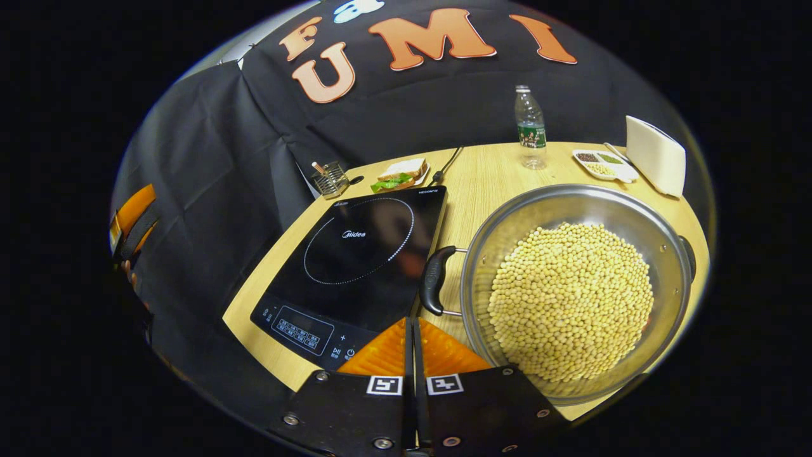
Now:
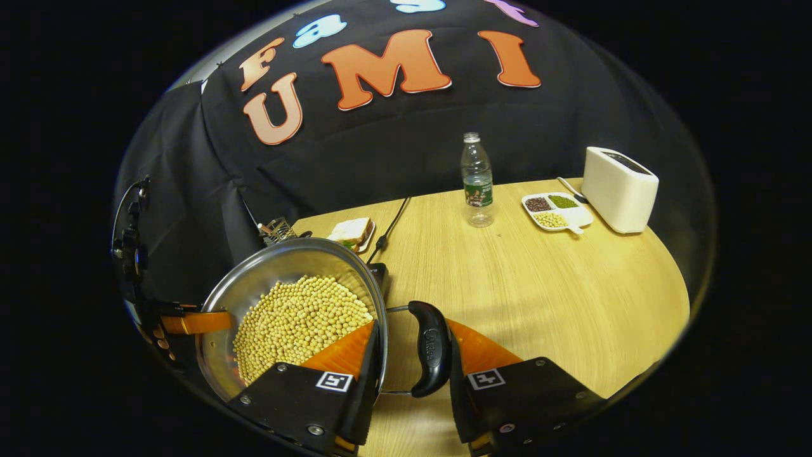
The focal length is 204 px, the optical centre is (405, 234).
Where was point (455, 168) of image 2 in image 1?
[505, 123]
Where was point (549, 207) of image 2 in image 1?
[598, 160]
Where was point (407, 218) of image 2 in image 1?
[461, 161]
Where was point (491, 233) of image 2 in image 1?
[545, 174]
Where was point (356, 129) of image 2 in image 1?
[410, 85]
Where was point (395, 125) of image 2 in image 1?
[447, 82]
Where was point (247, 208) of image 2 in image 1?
[296, 161]
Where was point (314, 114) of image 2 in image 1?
[366, 74]
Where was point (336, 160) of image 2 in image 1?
[390, 114]
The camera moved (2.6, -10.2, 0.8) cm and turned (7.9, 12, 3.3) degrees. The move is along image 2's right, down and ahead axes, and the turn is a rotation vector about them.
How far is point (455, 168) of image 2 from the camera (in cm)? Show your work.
Same point in image 1: (505, 123)
Lens distortion: too large to triangulate
Estimated depth ~ 61.9 cm
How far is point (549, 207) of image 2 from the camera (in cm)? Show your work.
Same point in image 1: (598, 160)
Lens distortion: too large to triangulate
Estimated depth ~ 39.9 cm
